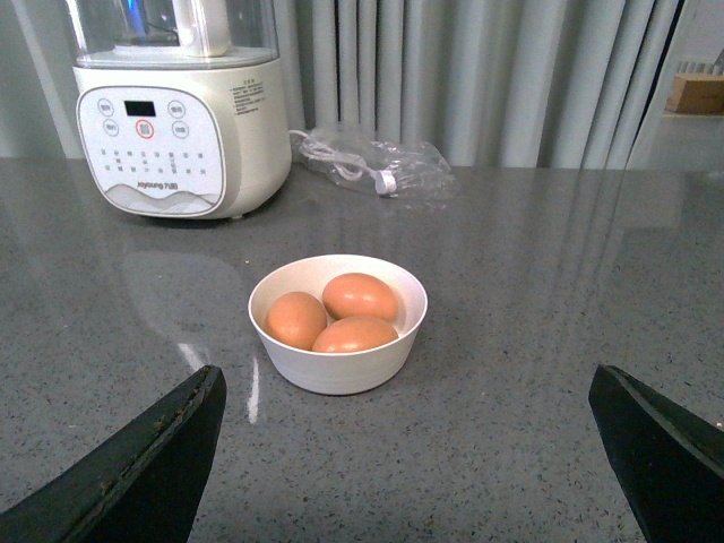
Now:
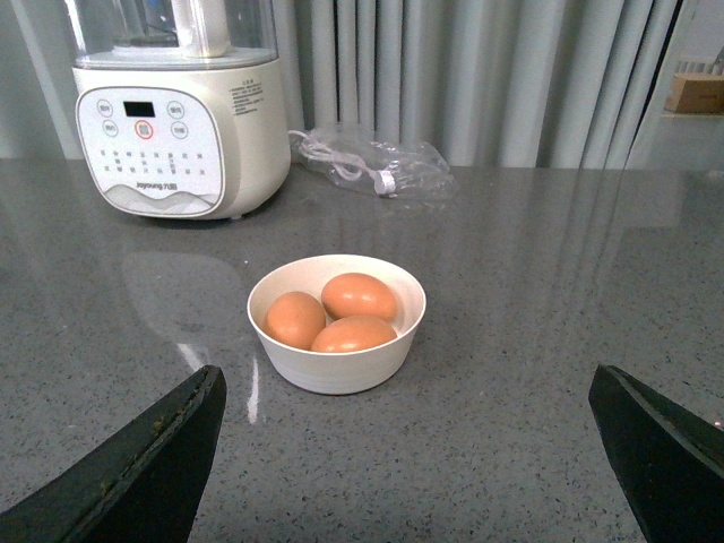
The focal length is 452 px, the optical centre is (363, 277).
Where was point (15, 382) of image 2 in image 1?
[15, 382]
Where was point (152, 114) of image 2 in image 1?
[153, 114]
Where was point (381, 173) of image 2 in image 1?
[382, 173]
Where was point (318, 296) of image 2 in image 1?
[319, 297]
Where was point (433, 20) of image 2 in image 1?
[434, 20]
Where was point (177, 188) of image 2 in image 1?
[177, 187]
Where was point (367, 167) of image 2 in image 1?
[367, 167]
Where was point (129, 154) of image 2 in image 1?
[130, 153]
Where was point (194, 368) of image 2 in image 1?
[194, 368]
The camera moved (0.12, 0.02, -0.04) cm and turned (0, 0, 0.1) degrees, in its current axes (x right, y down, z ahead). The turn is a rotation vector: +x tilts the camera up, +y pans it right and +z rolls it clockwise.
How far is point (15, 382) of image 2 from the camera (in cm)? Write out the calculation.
Match in image 1: (15, 382)
Lens distortion: small
With the camera's turn undone = (15, 382) rotated by (0, 0, -0.1) degrees = (15, 383)
Shift in y = 383 - 382 = 1 px, too small to triangulate
Depth ≈ 29.7 cm
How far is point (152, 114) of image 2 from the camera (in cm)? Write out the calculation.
Match in image 1: (153, 114)
Lens distortion: small
With the camera's turn undone = (153, 114) rotated by (0, 0, -0.1) degrees = (153, 114)
Shift in x = 153 - 152 = 1 px, too small to triangulate
Depth ≈ 43.2 cm
